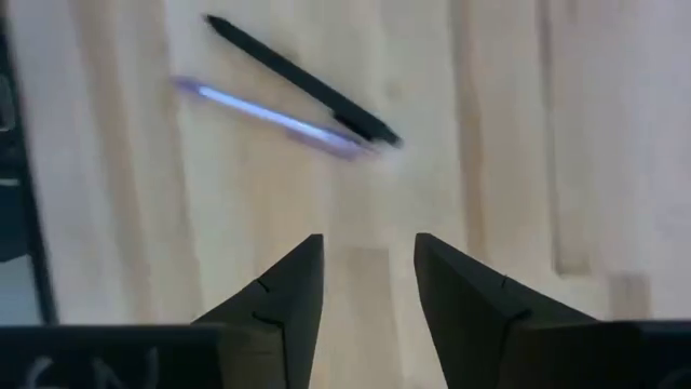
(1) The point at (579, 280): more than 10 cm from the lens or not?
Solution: yes
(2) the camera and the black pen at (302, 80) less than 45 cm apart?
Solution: yes
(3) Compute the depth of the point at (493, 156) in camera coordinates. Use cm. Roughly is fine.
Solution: Roughly 19 cm.
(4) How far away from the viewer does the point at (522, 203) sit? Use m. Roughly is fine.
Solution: It's about 0.19 m away.
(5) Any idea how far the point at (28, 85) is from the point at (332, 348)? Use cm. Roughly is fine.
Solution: roughly 30 cm
